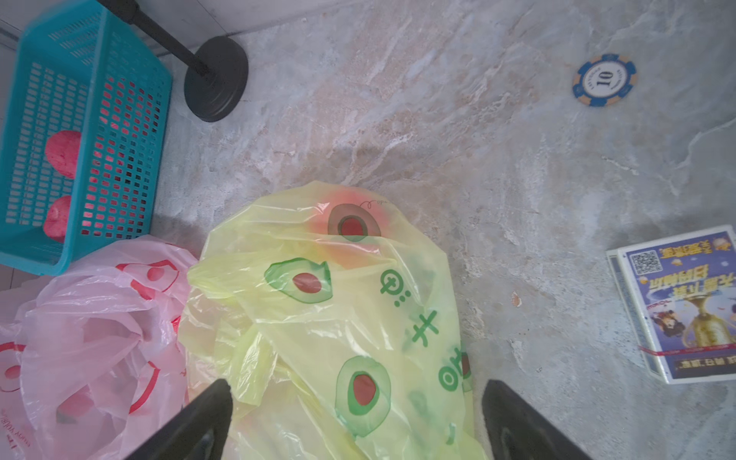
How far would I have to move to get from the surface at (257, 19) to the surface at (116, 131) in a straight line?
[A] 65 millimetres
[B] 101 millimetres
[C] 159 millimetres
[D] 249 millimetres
D
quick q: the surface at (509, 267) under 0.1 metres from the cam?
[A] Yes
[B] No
B
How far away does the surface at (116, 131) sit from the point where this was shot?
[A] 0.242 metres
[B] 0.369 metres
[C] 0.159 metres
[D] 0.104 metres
B
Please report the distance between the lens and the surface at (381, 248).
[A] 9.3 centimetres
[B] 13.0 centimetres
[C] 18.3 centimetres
C
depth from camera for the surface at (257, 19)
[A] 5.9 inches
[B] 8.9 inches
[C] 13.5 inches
C
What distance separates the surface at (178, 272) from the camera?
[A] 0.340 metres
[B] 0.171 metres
A
